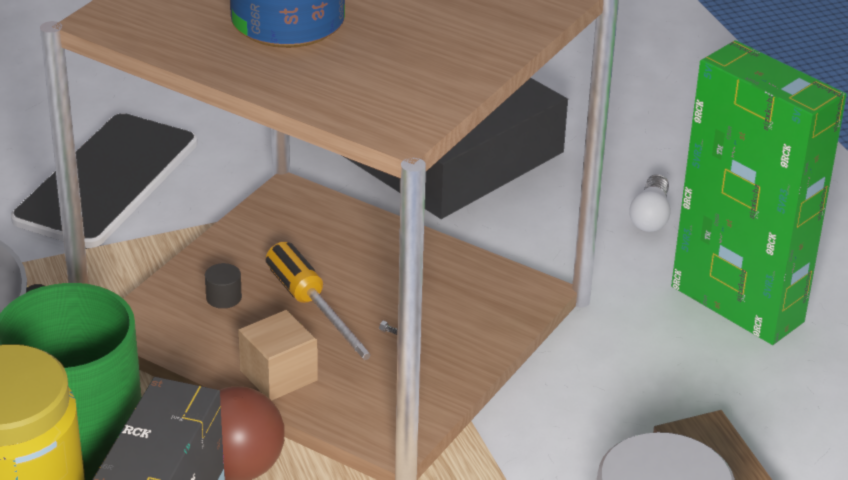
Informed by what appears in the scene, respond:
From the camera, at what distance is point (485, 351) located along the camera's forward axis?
1247 millimetres

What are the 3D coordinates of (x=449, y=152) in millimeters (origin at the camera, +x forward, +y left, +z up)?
(1364, -18, 61)

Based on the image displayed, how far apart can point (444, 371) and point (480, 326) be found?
0.051m

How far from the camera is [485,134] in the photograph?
138.3 cm

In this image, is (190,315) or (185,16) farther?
(190,315)

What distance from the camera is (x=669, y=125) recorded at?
148.7 cm

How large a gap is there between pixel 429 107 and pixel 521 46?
0.084m

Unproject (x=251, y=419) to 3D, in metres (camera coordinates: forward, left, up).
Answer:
(1.132, 0.100, -0.105)

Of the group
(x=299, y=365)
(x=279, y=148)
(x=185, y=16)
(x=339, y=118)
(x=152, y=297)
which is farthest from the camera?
(x=279, y=148)

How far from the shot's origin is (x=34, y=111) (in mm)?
1482

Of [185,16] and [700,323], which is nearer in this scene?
[185,16]

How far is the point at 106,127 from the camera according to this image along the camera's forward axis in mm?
1452

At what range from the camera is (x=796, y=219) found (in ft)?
3.999

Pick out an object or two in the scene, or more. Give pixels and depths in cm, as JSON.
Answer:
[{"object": "bulb", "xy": [651, 205], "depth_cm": 135.9}, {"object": "phone", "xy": [109, 177], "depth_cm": 140.1}]

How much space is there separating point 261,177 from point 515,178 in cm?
18.6

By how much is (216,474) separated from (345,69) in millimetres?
240

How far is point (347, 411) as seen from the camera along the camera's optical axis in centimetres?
119.9

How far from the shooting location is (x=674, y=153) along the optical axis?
4.779 feet
